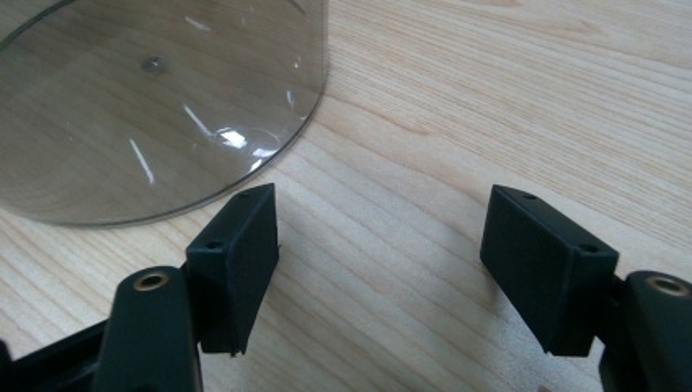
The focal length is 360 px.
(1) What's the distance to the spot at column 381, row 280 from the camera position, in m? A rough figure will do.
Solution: The depth is 0.10 m.
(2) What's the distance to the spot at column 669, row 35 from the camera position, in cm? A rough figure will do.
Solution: Depth: 15 cm.
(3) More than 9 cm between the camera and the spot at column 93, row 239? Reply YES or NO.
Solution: YES
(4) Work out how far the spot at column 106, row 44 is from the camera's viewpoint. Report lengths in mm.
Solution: Approximately 154 mm.
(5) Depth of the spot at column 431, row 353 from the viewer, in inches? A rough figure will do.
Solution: It's 4 in away.
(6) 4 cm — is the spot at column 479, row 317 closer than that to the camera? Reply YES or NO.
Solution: NO
